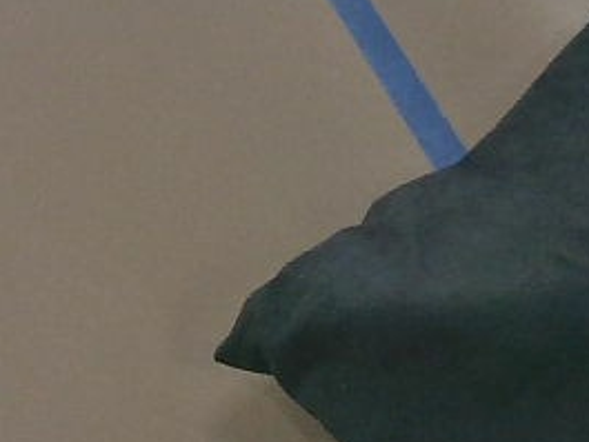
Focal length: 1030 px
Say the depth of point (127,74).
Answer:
approx. 12 inches
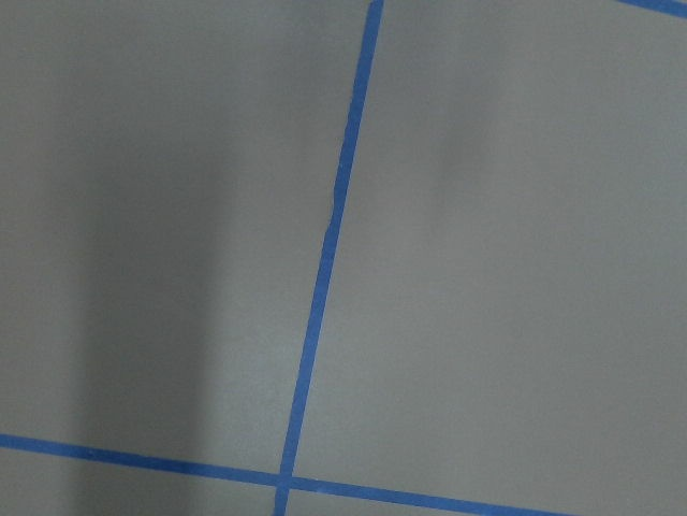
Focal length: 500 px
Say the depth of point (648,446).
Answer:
approx. 15 inches
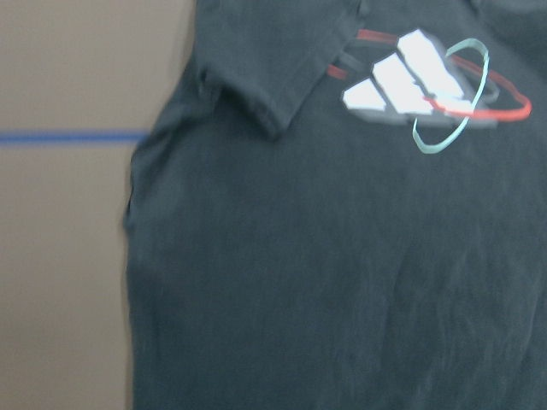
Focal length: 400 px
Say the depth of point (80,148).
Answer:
approx. 11 inches
